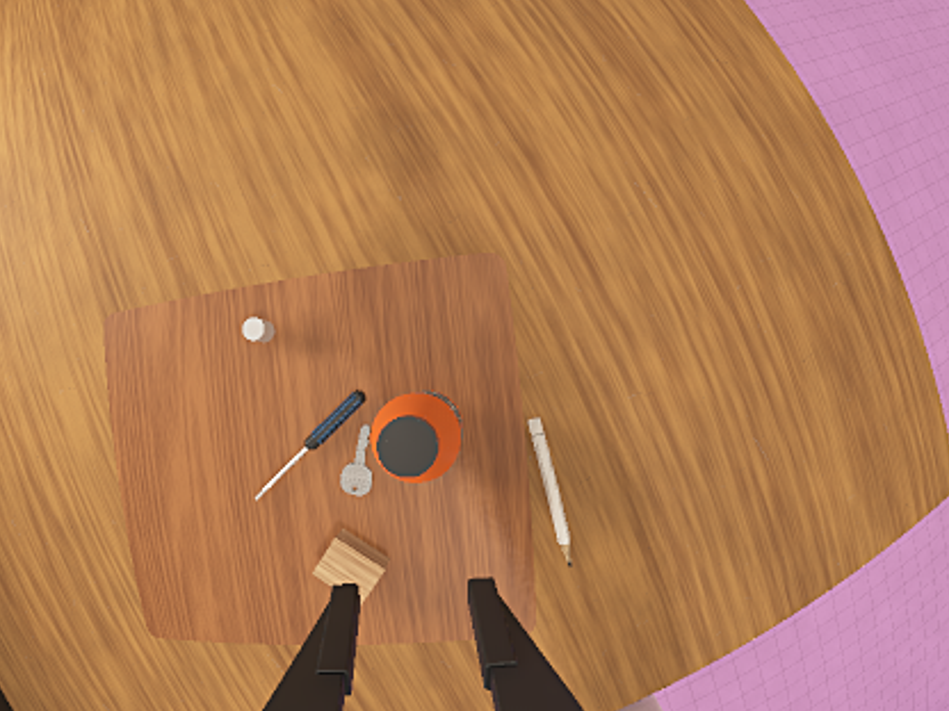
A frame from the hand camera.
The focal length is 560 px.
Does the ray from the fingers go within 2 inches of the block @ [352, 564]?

No.

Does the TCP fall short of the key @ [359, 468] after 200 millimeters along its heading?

Yes.

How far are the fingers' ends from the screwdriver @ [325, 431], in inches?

~9.9 inches.

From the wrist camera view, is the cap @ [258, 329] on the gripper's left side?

Yes.

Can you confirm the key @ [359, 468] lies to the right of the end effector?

No.

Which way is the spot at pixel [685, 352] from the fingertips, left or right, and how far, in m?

Right by 0.213 meters.

